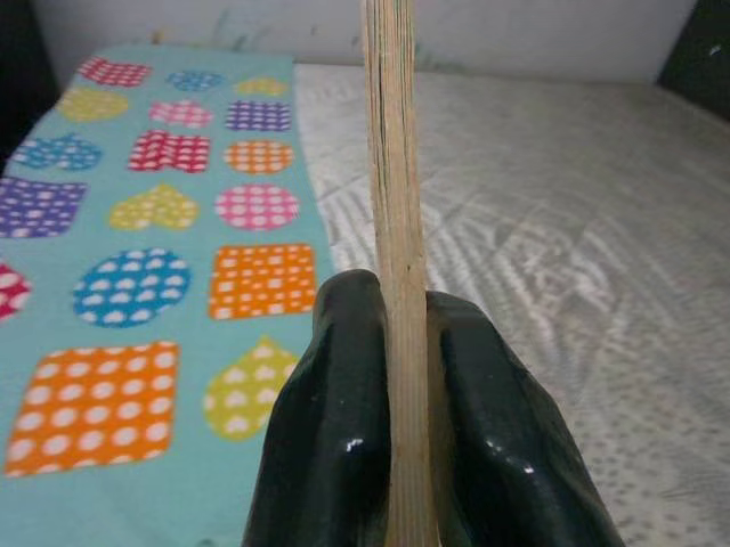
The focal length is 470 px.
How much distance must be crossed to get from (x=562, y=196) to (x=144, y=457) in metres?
0.778

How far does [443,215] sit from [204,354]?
433mm

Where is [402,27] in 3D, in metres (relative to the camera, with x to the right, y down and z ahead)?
(0.006, -0.048, 0.091)

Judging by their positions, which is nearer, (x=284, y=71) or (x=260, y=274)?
(x=260, y=274)

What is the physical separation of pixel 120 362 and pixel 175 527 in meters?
0.185

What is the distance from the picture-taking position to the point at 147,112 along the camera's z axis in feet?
2.915

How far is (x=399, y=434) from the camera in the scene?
0.074m

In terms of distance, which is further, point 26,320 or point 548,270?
point 548,270

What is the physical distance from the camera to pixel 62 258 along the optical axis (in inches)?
22.81

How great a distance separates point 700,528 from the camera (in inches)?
16.41

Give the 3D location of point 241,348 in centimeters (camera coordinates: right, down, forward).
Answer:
(-14.1, 8.2, 50.5)

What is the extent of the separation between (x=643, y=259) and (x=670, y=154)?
0.527 m

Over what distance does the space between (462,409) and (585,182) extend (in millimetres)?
972

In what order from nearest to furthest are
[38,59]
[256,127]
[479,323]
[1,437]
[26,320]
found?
[479,323] < [1,437] < [26,320] < [256,127] < [38,59]

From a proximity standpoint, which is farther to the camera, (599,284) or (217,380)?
(599,284)

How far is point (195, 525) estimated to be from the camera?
36.7 centimetres

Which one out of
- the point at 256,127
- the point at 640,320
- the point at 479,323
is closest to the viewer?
the point at 479,323

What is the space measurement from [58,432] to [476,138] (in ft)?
2.950

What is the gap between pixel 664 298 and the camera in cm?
66.4

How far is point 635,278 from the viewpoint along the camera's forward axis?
0.692 m

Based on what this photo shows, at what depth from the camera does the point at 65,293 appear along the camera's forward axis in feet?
1.760

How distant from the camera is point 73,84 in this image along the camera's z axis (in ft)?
2.981

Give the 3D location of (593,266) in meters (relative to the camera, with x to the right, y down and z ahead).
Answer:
(0.338, -0.010, 0.702)
